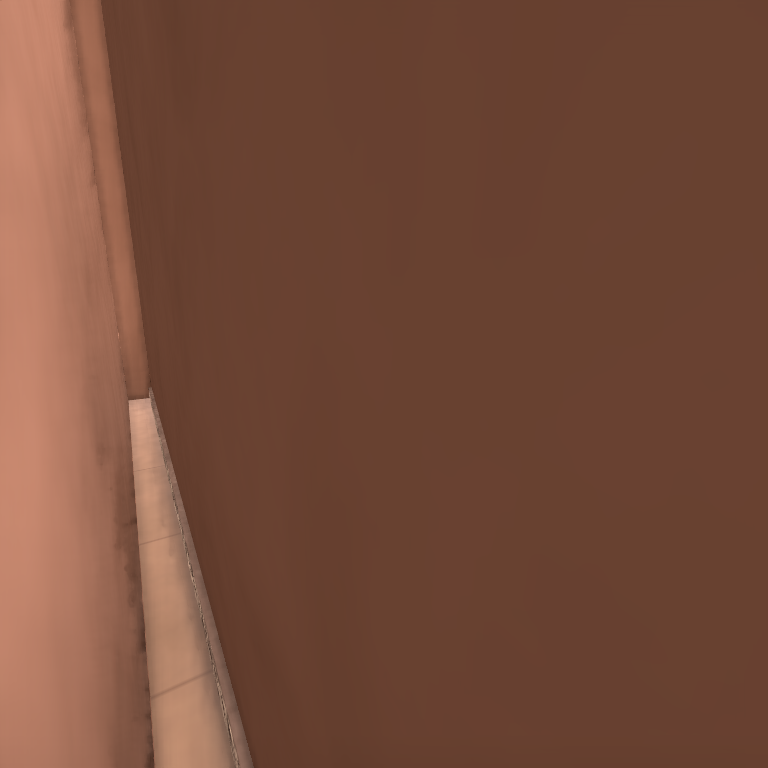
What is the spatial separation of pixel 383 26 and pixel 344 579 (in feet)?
0.893

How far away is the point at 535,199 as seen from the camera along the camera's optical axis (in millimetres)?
106

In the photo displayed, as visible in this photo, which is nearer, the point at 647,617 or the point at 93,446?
the point at 647,617

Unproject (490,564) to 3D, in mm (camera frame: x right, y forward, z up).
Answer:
(36, 137, -61)

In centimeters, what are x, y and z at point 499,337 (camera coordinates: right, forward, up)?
(3.5, 12.2, 1.4)

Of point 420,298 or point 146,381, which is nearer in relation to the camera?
point 420,298

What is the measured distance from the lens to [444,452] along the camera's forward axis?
151 mm

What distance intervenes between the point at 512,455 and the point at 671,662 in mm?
58

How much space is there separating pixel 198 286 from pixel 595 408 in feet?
1.977

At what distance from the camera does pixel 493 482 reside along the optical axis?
13.1 cm

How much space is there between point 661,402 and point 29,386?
0.324 m

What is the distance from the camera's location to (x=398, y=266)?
0.162 meters

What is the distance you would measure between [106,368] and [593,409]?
1171 mm

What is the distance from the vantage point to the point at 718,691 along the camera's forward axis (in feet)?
0.275

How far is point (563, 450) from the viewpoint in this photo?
0.355 feet

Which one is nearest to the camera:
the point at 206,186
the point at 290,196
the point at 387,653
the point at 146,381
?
the point at 387,653

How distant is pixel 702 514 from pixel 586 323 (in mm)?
47

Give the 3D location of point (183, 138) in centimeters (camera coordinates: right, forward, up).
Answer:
(-27.0, 54.7, 33.0)

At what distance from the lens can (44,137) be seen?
0.476 metres

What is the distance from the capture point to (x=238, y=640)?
0.673 m

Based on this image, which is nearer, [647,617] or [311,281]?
[647,617]

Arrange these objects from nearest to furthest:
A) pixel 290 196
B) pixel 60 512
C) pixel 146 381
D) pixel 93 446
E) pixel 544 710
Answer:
1. pixel 544 710
2. pixel 290 196
3. pixel 60 512
4. pixel 93 446
5. pixel 146 381

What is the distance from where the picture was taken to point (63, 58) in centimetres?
102.9
